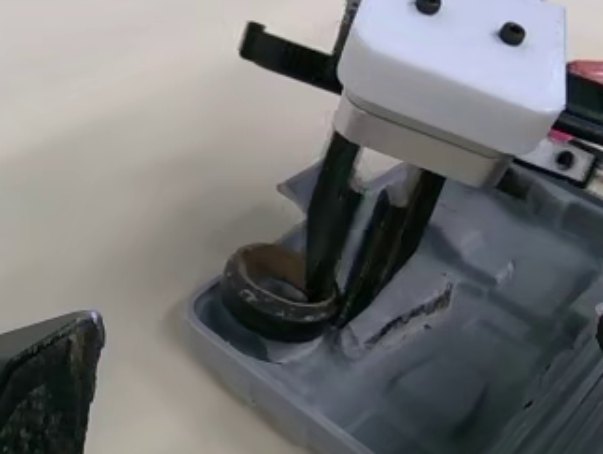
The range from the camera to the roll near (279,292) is 25.2 centimeters.
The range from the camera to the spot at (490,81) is 14.8 centimeters.
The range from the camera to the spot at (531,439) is 23.1 centimeters.
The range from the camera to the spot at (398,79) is 15.1 centimeters.
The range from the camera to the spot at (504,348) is 27.8 centimeters.
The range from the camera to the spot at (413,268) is 30.6 centimeters.
